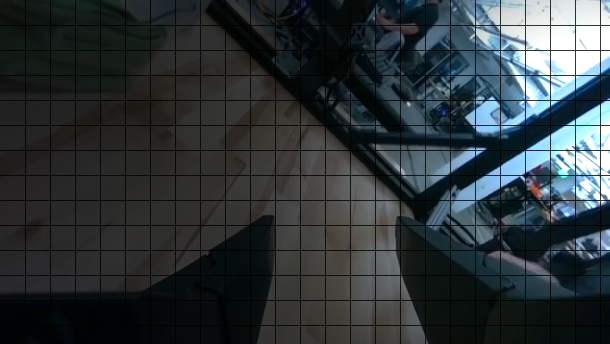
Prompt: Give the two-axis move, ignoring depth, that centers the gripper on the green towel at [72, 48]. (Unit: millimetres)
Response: 179 mm left; 66 mm up

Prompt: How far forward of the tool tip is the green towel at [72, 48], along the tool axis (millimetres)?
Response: 139 mm

